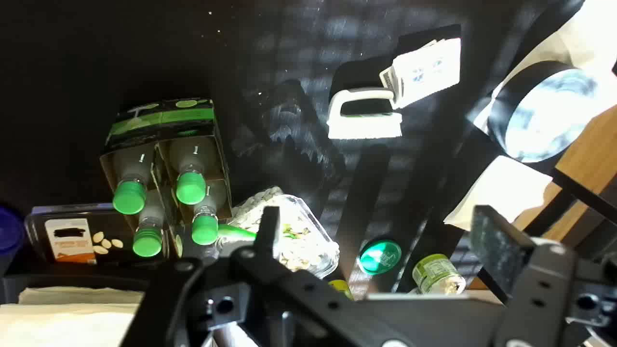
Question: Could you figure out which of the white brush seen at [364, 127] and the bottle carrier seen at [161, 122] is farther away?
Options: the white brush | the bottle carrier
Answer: the white brush

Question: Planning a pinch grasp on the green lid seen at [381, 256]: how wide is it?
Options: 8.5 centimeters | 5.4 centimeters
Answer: 8.5 centimeters

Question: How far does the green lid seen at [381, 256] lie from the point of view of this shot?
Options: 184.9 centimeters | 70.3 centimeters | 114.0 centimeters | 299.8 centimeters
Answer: 70.3 centimeters

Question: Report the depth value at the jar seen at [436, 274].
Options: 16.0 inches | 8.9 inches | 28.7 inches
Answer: 28.7 inches

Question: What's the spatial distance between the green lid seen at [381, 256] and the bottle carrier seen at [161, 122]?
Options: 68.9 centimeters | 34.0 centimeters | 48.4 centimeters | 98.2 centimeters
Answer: 48.4 centimeters

